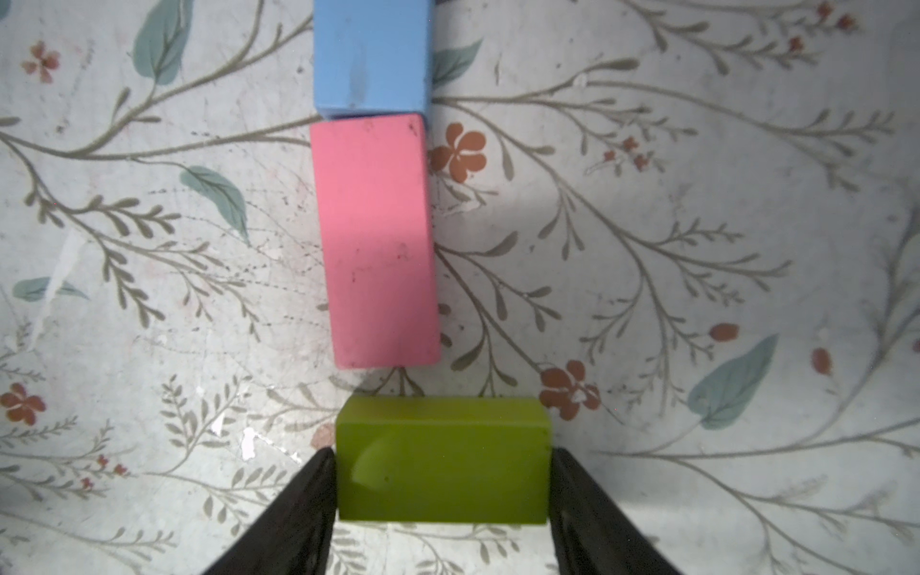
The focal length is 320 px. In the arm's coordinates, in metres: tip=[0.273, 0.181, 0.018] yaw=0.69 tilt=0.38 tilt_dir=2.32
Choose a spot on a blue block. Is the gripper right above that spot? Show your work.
Blue block: pixel (370, 54)
Where the gripper would land: (448, 465)
Gap right in the picture ≈ -0.019 m
Gap up in the picture ≈ 0.103 m
Picture right, in the arm's axes = (cos(yaw), sin(yaw)) = (cos(0.69), sin(0.69)) = (0.771, 0.637)
Picture up, in the arm's axes = (-sin(yaw), cos(yaw)) = (-0.637, 0.771)
Move = gap right × picture right + gap up × picture up = -0.019 × (0.771, 0.637) + 0.103 × (-0.637, 0.771) = (-0.080, 0.067) m
New position = tip + move = (0.273, 0.181) + (-0.080, 0.067) = (0.193, 0.248) m
Length of the move = √((-0.080)² + 0.067²) = 0.104 m
Lined up (within 0.02 m)? 0.104 ≥ 0.02, so no
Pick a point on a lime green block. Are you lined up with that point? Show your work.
Lime green block: pixel (443, 458)
Where the gripper would land: (448, 465)
Gap right in the picture ≈ -0.001 m
Gap up in the picture ≈ 0.006 m
Picture right, in the arm's axes = (cos(yaw), sin(yaw)) = (cos(0.69), sin(0.69)) = (0.771, 0.637)
Picture up, in the arm's axes = (-sin(yaw), cos(yaw)) = (-0.637, 0.771)
Move = gap right × picture right + gap up × picture up = -0.001 × (0.771, 0.637) + 0.006 × (-0.637, 0.771) = (-0.005, 0.004) m
New position = tip + move = (0.273, 0.181) + (-0.005, 0.004) = (0.268, 0.185) m
Length of the move = √((-0.005)² + 0.004²) = 0.006 m
Lined up (within 0.02 m)? 0.006 < 0.02, so yes
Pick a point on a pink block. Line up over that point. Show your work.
Pink block: pixel (379, 238)
Where the gripper would land: (448, 465)
Gap right in the picture ≈ -0.018 m
Gap up in the picture ≈ 0.062 m
Picture right, in the arm's axes = (cos(yaw), sin(yaw)) = (cos(0.69), sin(0.69)) = (0.771, 0.637)
Picture up, in the arm's axes = (-sin(yaw), cos(yaw)) = (-0.637, 0.771)
Move = gap right × picture right + gap up × picture up = -0.018 × (0.771, 0.637) + 0.062 × (-0.637, 0.771) = (-0.053, 0.036) m
New position = tip + move = (0.273, 0.181) + (-0.053, 0.036) = (0.220, 0.217) m
Length of the move = √((-0.053)² + 0.036²) = 0.064 m
Lined up before the move (within 0.02 m)? 0.064 ≥ 0.02, so no
